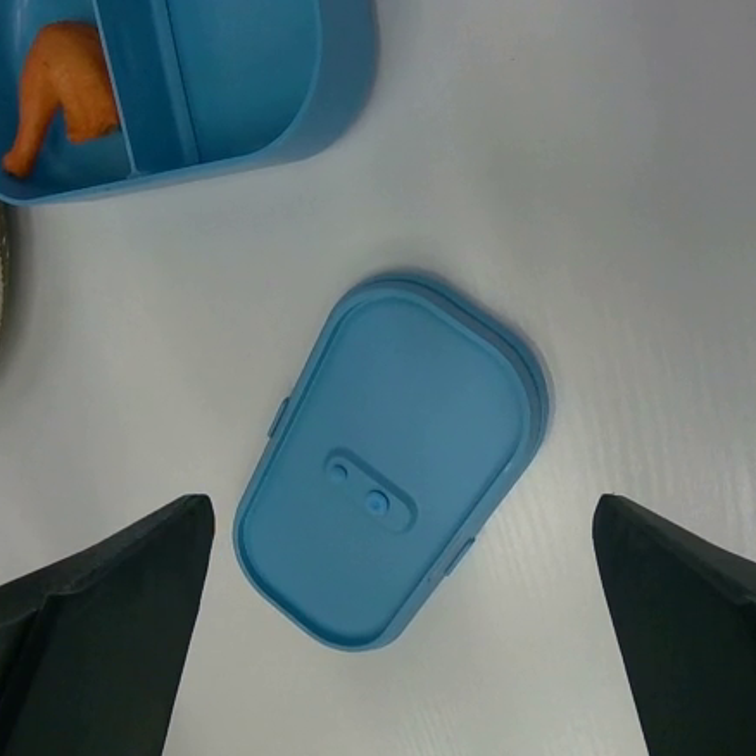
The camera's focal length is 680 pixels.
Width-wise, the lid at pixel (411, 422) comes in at 0.10 m.
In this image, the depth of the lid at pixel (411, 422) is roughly 0.28 m.
